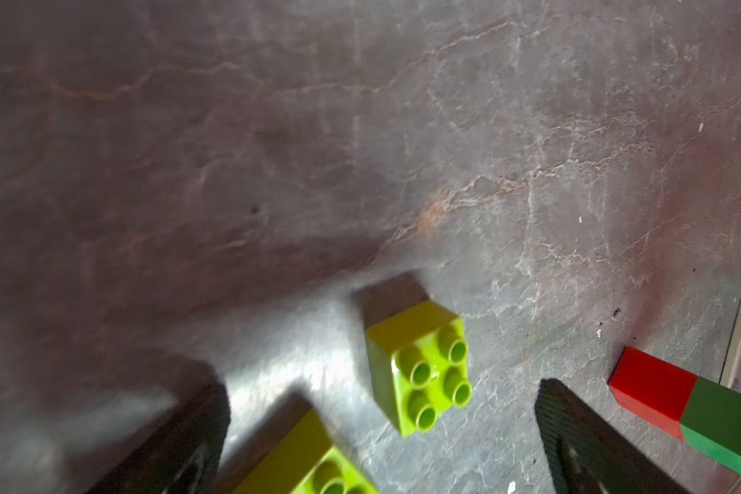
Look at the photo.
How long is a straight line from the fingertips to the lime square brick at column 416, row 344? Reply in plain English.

The lime square brick at column 416, row 344 lies roughly 2.0 centimeters from the fingertips.

